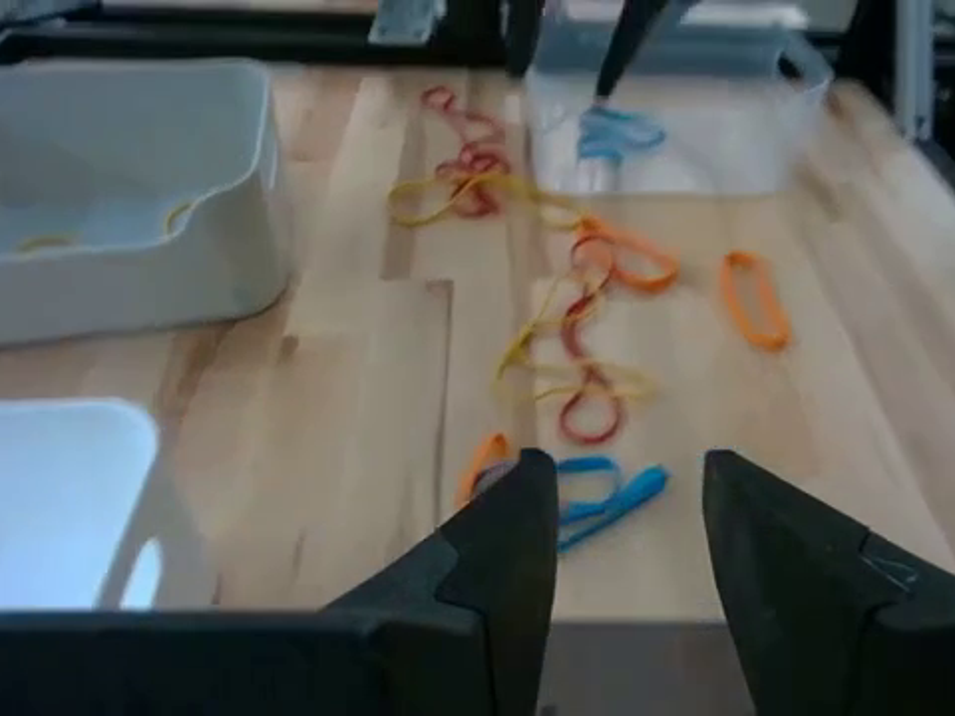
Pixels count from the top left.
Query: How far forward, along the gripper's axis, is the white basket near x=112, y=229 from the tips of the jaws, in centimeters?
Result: 29.0 cm
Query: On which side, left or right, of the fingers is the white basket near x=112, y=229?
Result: Left
